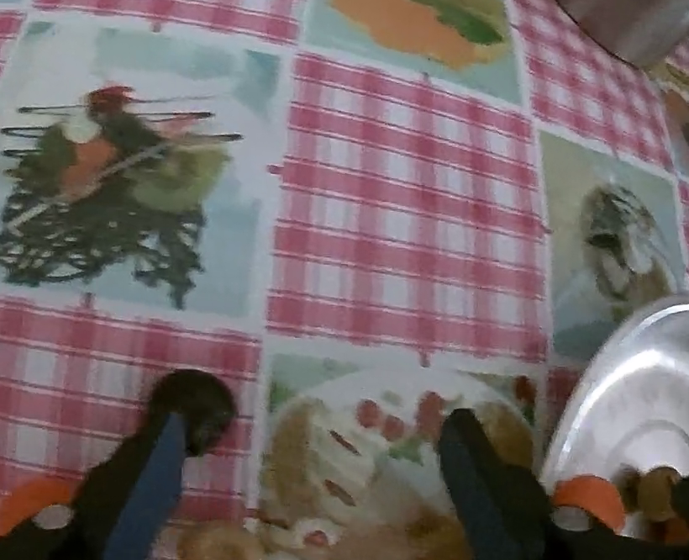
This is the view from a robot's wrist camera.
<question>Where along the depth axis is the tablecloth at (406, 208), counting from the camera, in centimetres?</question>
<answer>Approximately 20.5 centimetres.</answer>
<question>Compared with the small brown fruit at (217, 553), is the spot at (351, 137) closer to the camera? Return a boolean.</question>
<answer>False</answer>
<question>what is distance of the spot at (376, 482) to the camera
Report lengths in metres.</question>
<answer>About 0.175 metres.</answer>
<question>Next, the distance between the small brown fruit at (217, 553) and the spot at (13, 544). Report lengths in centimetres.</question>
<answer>Looks like 8.4 centimetres.</answer>
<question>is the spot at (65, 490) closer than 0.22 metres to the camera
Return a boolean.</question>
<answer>True</answer>
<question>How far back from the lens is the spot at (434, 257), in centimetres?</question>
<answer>It's roughly 20.4 centimetres from the lens.</answer>
